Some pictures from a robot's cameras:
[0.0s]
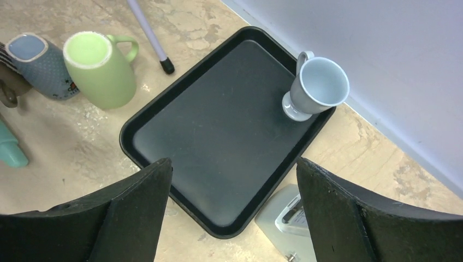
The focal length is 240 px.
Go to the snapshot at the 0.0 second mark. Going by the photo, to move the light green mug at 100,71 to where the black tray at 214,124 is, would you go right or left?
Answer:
right
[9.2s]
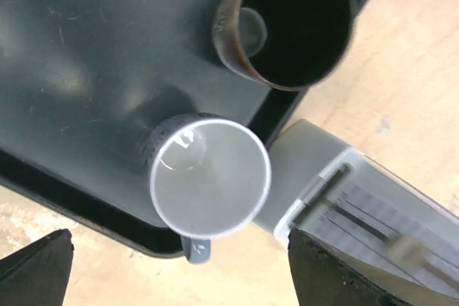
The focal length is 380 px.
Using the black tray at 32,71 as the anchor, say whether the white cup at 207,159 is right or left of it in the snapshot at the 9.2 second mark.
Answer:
right
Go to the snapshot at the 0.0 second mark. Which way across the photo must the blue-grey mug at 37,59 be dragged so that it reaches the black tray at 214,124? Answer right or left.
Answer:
right
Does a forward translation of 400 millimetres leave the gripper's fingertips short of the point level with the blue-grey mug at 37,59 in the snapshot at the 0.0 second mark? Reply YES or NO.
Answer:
NO
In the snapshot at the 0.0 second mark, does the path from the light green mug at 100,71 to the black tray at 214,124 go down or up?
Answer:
down
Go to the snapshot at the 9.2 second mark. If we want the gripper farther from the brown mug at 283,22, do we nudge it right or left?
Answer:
left
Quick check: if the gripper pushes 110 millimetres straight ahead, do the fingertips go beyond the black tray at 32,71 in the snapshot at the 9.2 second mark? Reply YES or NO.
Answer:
NO
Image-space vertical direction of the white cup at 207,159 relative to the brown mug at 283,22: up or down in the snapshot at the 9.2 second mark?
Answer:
down
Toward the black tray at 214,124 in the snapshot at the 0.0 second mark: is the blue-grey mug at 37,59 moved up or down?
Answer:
down
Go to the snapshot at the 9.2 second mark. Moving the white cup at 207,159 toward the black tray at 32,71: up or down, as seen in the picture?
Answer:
up
